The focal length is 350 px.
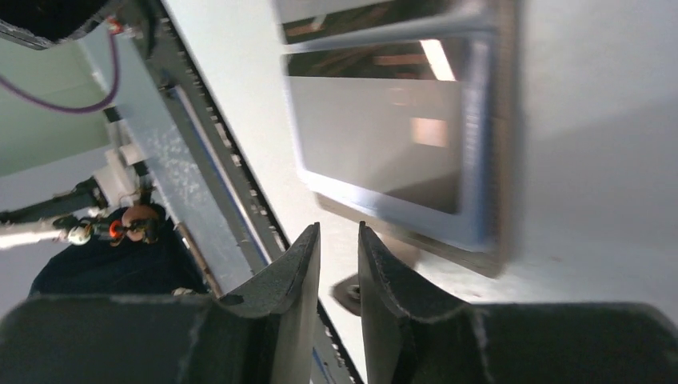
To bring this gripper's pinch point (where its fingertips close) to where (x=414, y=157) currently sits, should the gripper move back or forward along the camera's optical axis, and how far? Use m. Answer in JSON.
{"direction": "back", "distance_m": 0.032}

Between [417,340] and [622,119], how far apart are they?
2.91 inches

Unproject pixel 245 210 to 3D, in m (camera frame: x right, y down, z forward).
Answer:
(-0.091, 0.017, 0.323)

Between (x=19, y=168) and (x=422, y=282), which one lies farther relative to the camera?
(x=19, y=168)

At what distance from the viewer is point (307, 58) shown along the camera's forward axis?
139 millimetres

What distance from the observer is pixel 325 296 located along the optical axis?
0.873 ft

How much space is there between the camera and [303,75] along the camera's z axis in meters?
0.144

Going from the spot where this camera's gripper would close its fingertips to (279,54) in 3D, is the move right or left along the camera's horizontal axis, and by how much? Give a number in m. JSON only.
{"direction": "left", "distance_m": 0.030}

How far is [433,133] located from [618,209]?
5.2 centimetres

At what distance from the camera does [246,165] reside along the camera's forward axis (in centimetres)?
27.8

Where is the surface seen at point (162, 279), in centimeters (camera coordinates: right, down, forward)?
(-50.0, 24.4, 95.6)

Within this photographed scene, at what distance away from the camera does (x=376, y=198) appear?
13.9 centimetres

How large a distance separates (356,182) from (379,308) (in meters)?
0.077

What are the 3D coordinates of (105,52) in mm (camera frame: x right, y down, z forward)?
(-378, -223, 544)

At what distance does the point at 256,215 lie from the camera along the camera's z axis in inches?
12.02

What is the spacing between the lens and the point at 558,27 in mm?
81

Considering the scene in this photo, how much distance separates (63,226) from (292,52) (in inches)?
36.51

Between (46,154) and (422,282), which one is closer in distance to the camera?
(422,282)

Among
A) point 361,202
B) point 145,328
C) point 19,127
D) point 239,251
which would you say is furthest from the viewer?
point 19,127

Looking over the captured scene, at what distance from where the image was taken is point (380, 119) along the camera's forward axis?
122mm

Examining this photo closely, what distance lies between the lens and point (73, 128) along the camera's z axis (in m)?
1.596

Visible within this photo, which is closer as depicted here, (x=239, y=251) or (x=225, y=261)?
(x=239, y=251)

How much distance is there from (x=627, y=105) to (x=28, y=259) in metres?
2.095

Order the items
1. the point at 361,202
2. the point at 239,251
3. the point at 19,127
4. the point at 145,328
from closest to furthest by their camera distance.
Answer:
the point at 145,328 < the point at 361,202 < the point at 239,251 < the point at 19,127

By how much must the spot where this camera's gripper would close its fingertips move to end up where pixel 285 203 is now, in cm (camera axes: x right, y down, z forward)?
(-4.0, -0.9, 10.2)

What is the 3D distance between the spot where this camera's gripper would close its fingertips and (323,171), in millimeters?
28
